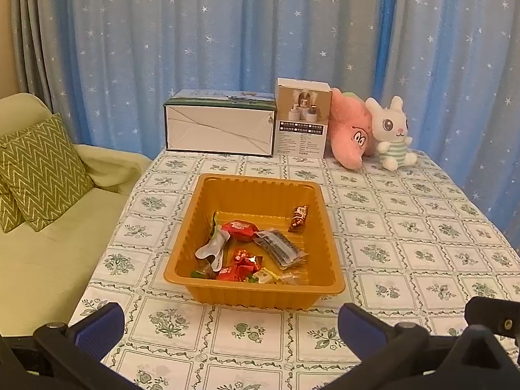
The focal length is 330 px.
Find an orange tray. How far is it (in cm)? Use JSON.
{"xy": [267, 203], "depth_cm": 58.3}
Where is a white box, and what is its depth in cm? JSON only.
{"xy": [202, 120], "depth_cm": 76.6}
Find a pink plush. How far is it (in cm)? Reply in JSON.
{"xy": [350, 136], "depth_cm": 76.5}
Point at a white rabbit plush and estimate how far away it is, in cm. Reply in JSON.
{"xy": [389, 126], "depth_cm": 71.8}
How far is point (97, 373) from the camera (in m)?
0.067
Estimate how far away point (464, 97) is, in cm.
81.1
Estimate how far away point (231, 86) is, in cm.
107.7
